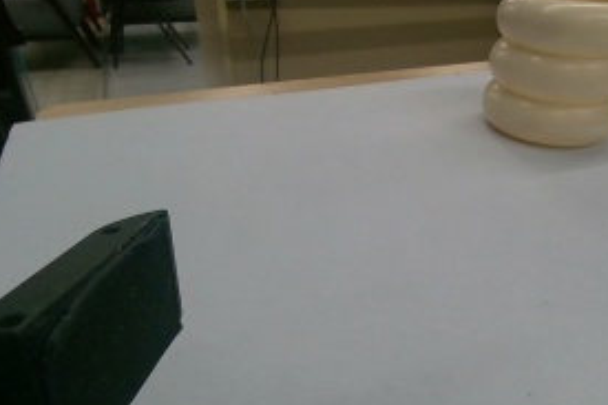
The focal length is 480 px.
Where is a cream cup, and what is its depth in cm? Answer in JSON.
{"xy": [549, 78], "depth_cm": 32.6}
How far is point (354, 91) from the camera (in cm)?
45.4
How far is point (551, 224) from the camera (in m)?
0.27
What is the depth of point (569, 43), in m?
0.31
